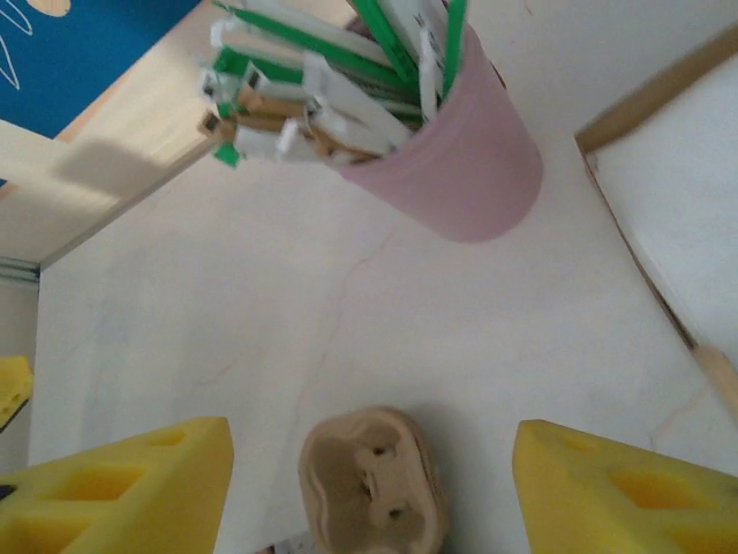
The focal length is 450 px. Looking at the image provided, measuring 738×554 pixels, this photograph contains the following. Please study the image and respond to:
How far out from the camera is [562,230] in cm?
32.8

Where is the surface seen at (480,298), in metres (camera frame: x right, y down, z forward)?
(0.088, 0.016, 0.353)

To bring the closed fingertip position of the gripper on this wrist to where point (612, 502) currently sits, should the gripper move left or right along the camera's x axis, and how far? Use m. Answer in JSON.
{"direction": "right", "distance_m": 0.032}

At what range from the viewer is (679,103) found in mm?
276

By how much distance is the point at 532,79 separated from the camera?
363mm

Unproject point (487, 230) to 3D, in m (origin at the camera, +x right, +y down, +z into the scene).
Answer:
(0.090, -0.035, 0.338)

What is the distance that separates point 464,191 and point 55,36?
42.7 cm

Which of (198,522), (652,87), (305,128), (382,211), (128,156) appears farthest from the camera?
(128,156)

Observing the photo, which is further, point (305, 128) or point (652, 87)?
point (652, 87)

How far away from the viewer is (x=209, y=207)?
56.5 centimetres

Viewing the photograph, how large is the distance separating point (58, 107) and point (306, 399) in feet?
1.430

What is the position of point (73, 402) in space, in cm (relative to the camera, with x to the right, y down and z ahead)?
(-42.9, 18.3, 65.6)

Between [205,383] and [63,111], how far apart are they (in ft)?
1.161

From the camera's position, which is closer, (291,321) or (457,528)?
(457,528)

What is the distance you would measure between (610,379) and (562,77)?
0.228 meters

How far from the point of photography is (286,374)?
1.456 ft

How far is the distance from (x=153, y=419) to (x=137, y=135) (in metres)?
0.357

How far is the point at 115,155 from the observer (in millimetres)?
605

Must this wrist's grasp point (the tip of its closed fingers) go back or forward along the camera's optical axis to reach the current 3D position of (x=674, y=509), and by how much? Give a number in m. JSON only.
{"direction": "back", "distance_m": 0.033}

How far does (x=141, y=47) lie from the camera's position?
458 millimetres

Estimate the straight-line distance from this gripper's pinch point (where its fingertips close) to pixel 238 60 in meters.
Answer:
0.184

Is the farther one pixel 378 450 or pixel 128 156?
pixel 128 156

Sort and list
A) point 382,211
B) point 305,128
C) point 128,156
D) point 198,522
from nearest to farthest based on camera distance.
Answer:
point 198,522 < point 305,128 < point 382,211 < point 128,156

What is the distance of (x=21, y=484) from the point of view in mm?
64

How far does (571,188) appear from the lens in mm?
330

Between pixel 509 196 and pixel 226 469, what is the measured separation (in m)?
0.270

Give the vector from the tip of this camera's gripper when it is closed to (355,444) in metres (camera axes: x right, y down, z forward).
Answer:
(-0.010, 0.095, 0.254)
